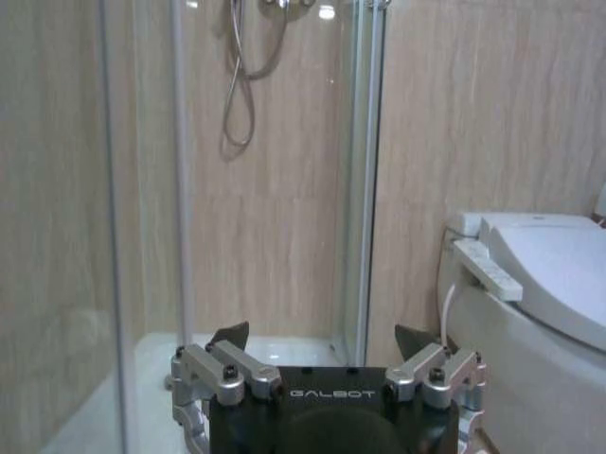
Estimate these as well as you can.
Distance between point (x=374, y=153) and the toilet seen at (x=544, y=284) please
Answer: Estimated: 509 millimeters.
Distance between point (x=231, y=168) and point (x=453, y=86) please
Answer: Estimated: 905 millimeters.
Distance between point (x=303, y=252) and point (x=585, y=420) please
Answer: Estimated: 894 millimeters.
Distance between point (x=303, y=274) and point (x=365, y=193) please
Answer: Estimated: 502 millimeters.
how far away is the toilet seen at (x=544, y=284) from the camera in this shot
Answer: Around 793 millimeters.
